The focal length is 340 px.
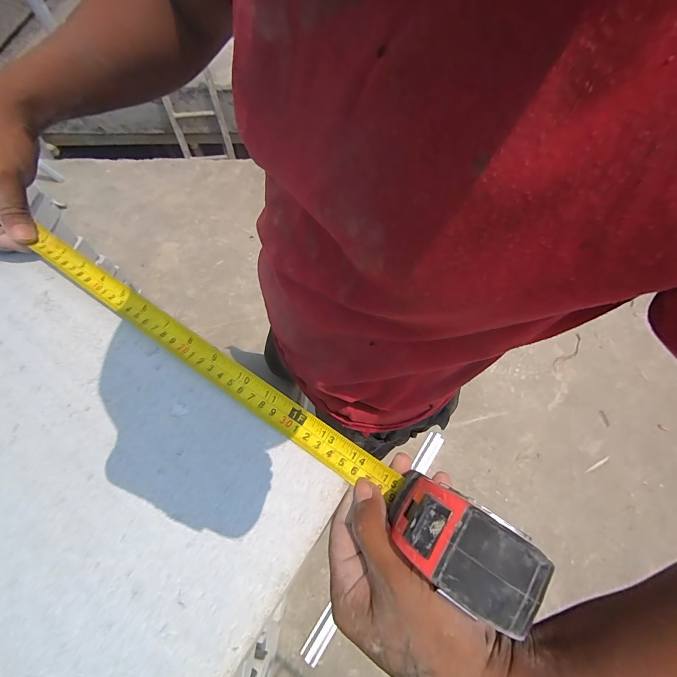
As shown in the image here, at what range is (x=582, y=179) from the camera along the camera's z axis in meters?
0.10

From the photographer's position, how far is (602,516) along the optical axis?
3.748 feet

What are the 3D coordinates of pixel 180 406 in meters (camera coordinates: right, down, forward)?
(-0.116, 0.050, 0.252)

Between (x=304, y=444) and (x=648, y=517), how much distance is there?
143.5cm

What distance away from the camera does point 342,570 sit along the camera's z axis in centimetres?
20.0

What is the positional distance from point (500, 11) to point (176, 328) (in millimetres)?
257

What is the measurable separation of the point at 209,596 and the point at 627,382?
1.70 m

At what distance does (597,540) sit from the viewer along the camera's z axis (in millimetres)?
1095

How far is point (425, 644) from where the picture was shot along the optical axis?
0.16 m

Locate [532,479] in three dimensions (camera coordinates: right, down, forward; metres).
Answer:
(0.659, 0.480, 1.167)

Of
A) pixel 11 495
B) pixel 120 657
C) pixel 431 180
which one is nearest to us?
pixel 431 180

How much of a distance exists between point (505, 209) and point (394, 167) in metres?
0.05

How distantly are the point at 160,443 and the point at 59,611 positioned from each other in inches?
3.88

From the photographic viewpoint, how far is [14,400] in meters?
0.25

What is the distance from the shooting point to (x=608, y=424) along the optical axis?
1269 millimetres

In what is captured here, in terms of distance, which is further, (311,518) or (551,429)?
(551,429)

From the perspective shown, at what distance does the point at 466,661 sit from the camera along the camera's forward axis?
15.9 cm

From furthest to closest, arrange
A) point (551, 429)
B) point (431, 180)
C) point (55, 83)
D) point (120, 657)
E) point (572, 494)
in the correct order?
point (551, 429) > point (572, 494) > point (55, 83) > point (120, 657) > point (431, 180)

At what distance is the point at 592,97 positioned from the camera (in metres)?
0.10

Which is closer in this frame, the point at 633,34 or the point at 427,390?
the point at 633,34

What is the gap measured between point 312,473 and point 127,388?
0.15 metres

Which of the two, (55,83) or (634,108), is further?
(55,83)

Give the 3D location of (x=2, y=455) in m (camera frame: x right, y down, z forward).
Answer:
(-0.231, 0.080, 0.236)
